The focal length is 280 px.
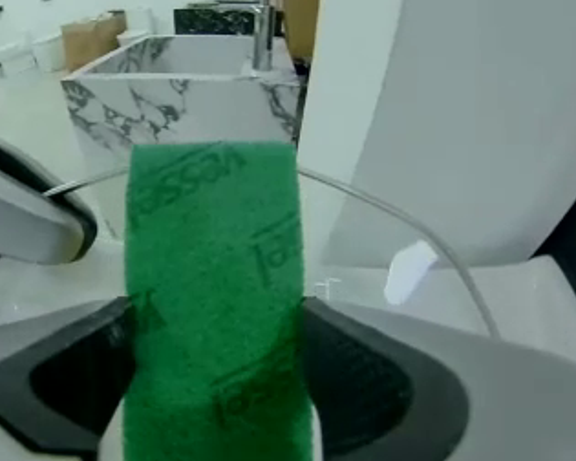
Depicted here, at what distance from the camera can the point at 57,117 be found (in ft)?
5.704

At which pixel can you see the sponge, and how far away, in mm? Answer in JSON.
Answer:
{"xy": [218, 308], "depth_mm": 110}

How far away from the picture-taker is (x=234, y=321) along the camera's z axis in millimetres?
112

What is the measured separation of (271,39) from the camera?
20.61 inches

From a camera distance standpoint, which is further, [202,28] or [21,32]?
[21,32]

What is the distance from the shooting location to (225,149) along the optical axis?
0.360 ft

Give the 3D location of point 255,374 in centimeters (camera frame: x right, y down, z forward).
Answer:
(-1.2, 6.1, 11.5)

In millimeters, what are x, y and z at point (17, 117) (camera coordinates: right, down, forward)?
(-2533, -964, 1654)

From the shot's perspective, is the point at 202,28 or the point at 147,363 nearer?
the point at 147,363

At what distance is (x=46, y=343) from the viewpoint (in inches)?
2.40

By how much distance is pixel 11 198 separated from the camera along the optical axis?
7.4cm

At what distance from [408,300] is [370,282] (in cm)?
3.0

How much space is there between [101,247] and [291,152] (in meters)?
0.150

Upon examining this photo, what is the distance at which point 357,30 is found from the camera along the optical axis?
15.9 centimetres

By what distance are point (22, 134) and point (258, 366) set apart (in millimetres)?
2746

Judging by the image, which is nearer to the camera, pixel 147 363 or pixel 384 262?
pixel 147 363

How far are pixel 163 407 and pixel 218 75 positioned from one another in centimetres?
45.5

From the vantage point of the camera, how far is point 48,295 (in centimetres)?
14.7
